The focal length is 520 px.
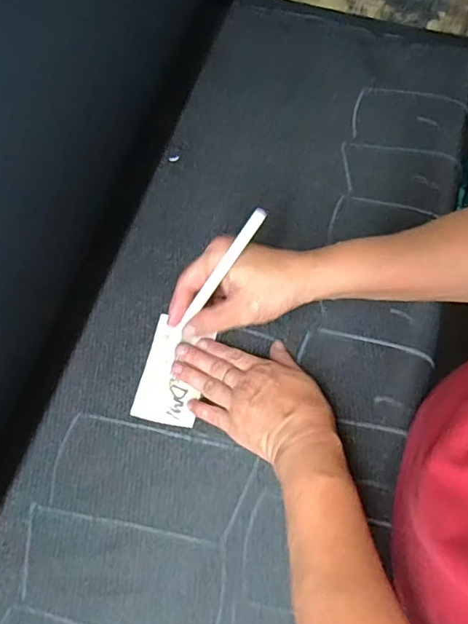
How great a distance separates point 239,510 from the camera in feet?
1.462

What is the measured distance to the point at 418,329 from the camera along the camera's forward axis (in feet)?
1.607

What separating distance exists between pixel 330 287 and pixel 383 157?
0.238m

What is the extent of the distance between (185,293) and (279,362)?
11.5 centimetres

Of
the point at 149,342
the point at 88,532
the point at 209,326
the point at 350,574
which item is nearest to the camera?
the point at 350,574

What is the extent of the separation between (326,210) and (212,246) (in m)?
0.188

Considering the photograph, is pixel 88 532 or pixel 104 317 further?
pixel 104 317

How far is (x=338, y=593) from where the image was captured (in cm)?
30.4

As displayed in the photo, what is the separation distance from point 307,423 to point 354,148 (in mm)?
309

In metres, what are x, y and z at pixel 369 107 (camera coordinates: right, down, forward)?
(0.151, -0.229, 0.565)

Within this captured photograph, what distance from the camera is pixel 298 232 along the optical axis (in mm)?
529

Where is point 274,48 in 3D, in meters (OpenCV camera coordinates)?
(0.048, -0.316, 0.597)

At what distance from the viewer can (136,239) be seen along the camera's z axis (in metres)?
0.523

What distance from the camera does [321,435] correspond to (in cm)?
38.9

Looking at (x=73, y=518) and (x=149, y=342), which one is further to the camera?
(x=149, y=342)

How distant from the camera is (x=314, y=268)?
376 mm

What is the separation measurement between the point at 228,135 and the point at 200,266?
23.4 cm

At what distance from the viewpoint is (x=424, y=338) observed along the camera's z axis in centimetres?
49.0

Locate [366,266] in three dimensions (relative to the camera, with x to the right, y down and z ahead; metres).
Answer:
(0.095, -0.033, 0.374)

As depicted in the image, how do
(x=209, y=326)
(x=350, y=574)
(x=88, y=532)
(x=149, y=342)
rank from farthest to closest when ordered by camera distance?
(x=149, y=342) → (x=88, y=532) → (x=209, y=326) → (x=350, y=574)

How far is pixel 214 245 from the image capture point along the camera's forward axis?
0.388 m

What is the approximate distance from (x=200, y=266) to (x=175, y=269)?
12.9cm
